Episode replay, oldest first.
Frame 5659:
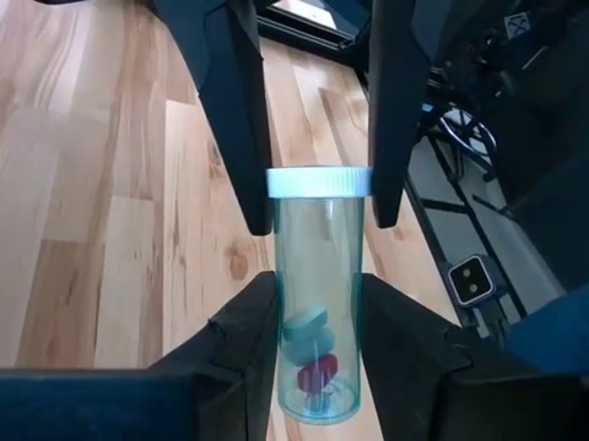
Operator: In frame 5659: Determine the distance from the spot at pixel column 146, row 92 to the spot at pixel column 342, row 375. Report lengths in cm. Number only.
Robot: 41.3
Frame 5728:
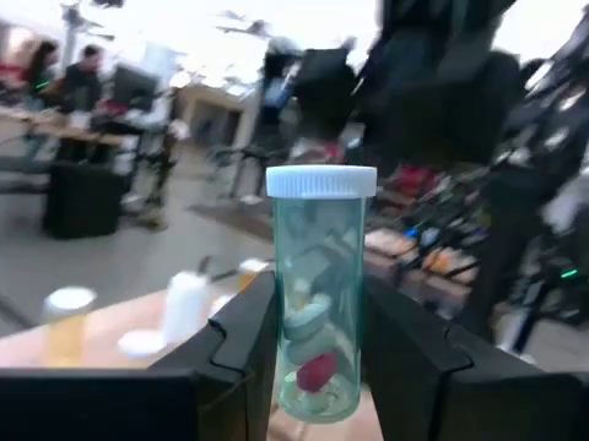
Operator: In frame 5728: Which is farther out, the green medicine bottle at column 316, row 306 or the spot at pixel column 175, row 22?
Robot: spot at pixel column 175, row 22
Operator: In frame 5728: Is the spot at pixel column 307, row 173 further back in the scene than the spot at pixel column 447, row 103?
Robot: No.
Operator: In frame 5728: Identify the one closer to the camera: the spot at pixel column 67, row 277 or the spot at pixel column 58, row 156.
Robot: spot at pixel column 67, row 277
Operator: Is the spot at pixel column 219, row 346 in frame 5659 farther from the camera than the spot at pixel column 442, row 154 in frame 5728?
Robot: No.
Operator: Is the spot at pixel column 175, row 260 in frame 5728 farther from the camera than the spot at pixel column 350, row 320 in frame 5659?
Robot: Yes.
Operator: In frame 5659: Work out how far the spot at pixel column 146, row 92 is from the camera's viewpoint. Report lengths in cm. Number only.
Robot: 42.8
